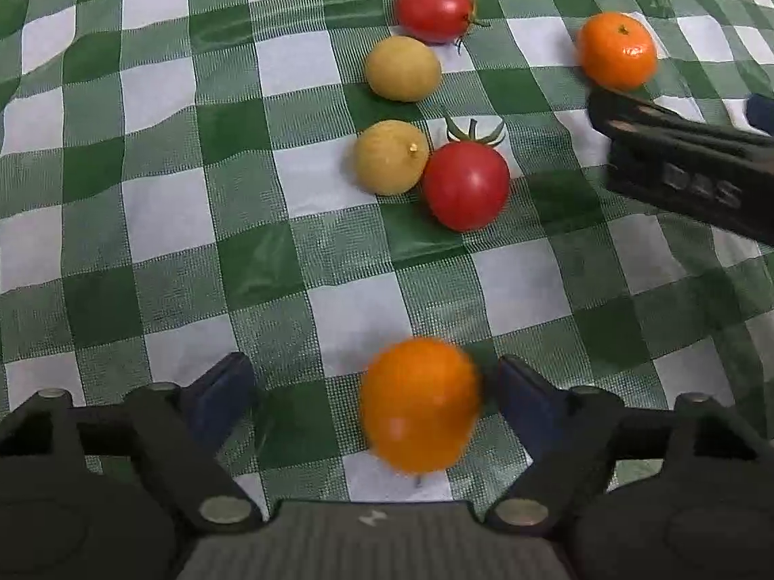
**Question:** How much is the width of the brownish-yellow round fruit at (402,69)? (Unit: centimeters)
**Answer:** 3.0 centimetres

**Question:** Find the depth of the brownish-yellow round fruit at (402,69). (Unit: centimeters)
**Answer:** 18.8 centimetres

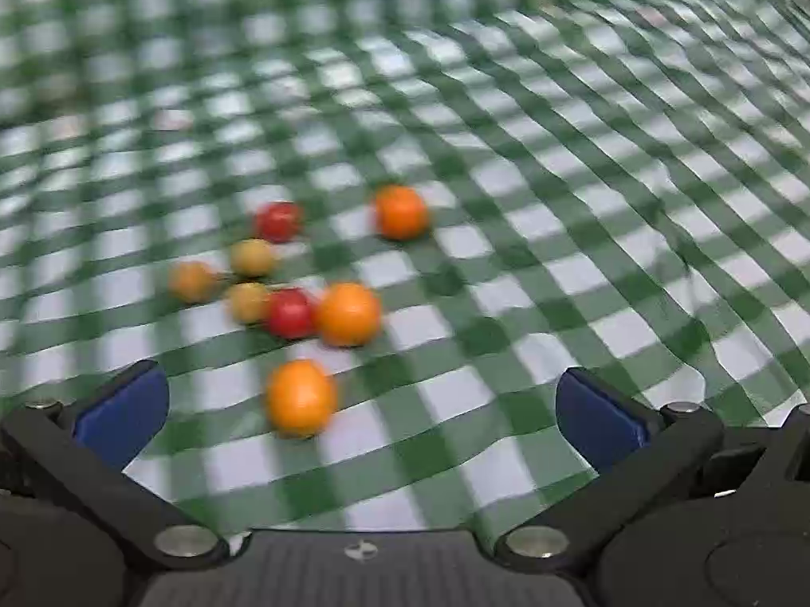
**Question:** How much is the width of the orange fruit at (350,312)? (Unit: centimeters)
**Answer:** 3.8 centimetres

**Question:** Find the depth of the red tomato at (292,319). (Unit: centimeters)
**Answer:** 35.9 centimetres

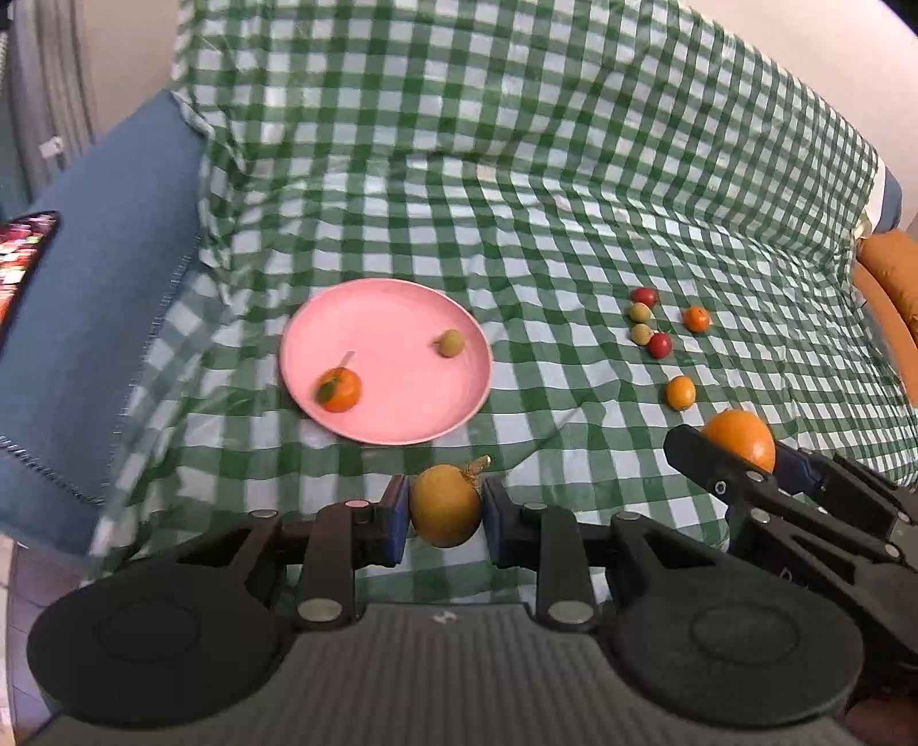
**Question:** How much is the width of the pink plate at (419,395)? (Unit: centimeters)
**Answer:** 19.9 centimetres

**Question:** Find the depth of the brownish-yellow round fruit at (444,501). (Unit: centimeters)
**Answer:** 13.1 centimetres

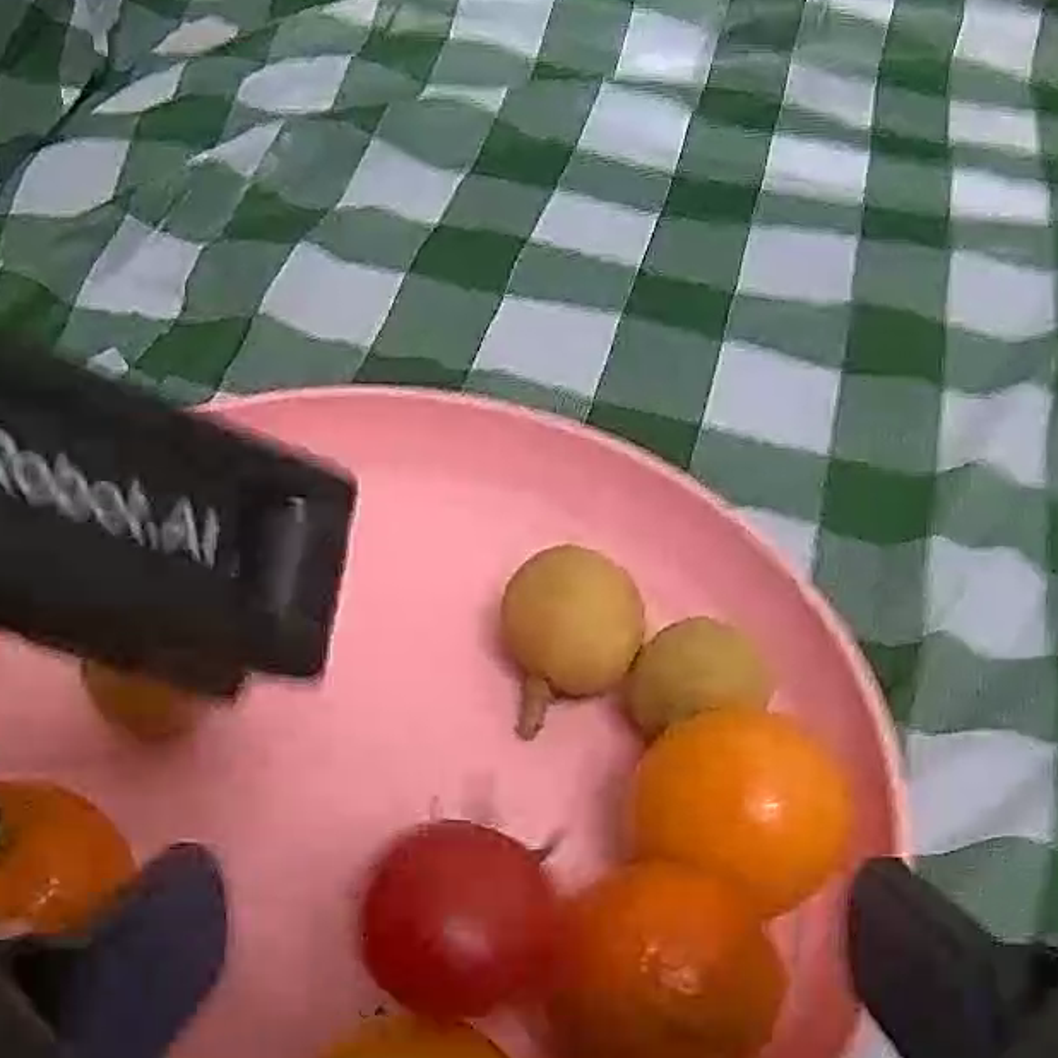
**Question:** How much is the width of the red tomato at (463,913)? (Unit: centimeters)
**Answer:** 3.1 centimetres

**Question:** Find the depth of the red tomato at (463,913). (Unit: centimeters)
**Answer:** 18.7 centimetres

